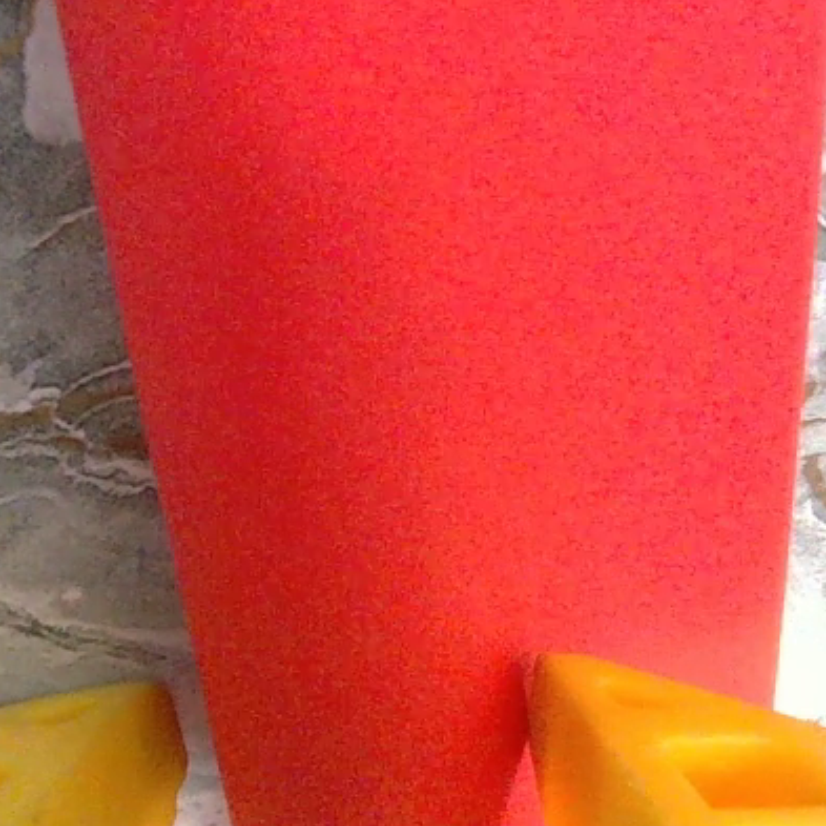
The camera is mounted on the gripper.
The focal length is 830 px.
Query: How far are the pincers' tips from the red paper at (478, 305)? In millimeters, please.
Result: Estimated at 47 millimeters.
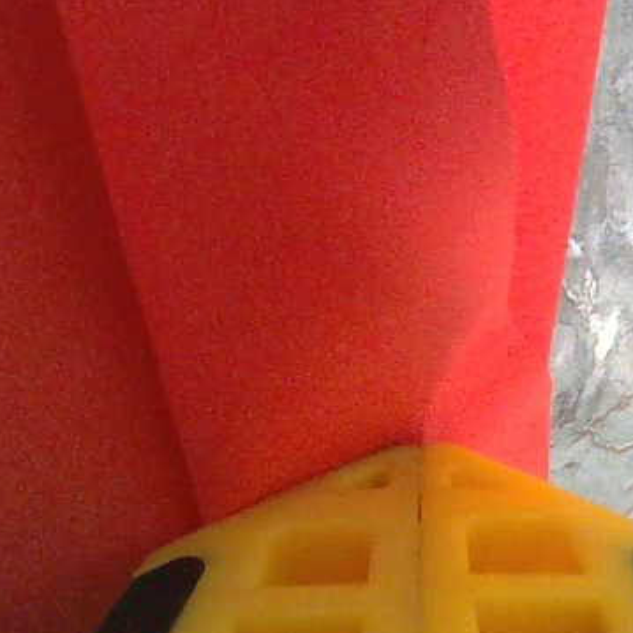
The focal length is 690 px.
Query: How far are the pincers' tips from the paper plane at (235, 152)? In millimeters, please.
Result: Estimated at 56 millimeters.
